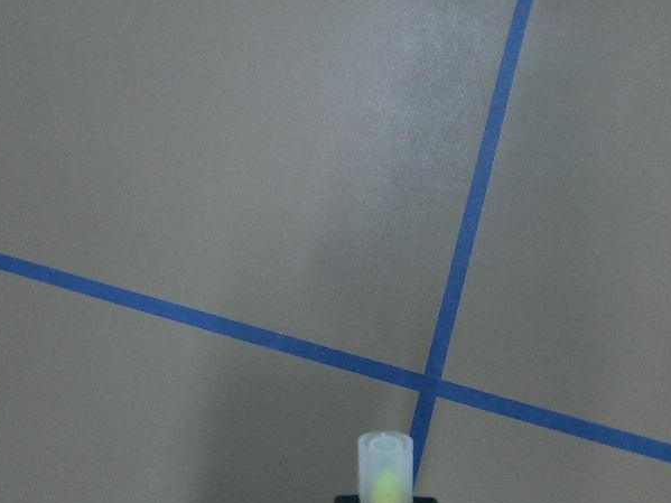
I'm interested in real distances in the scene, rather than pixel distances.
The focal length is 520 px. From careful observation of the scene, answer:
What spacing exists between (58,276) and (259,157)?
147mm

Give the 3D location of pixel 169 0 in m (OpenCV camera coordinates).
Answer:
(-0.115, -0.174, 0.358)

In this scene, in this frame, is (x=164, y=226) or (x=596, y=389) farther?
(x=164, y=226)

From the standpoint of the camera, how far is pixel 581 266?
1.019 feet

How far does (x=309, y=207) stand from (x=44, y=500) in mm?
235

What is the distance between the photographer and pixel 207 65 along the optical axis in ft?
1.142

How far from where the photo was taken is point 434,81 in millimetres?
336

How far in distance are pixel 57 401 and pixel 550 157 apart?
0.339 meters

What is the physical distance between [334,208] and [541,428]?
0.178 meters

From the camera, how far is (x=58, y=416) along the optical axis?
315 mm

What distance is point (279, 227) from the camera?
12.83 inches

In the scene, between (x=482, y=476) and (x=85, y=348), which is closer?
(x=482, y=476)

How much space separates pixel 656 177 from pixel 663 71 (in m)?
0.072

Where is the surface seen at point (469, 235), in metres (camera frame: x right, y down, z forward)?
(0.083, -0.010, 0.318)

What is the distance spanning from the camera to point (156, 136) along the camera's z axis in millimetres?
342

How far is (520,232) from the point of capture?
1.038 feet

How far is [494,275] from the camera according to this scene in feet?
1.027

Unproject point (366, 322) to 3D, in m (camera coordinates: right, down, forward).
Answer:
(0.019, 0.043, 0.313)

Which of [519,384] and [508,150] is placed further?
[508,150]

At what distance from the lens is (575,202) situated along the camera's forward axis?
1.041 ft

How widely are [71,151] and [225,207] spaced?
0.369 feet
